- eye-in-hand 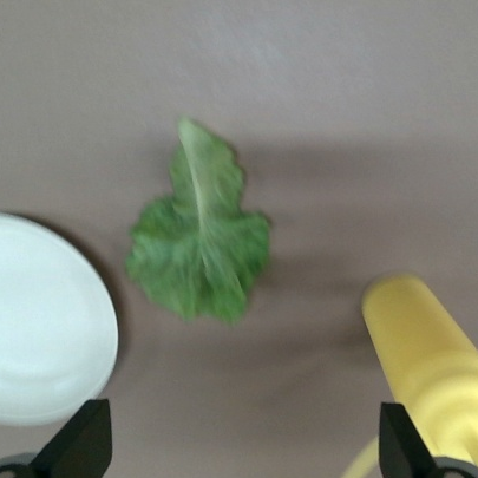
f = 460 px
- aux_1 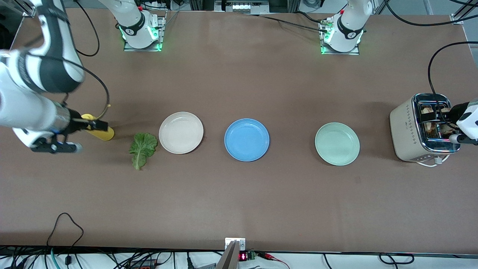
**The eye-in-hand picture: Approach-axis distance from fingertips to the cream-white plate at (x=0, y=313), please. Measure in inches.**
Around 9.9in

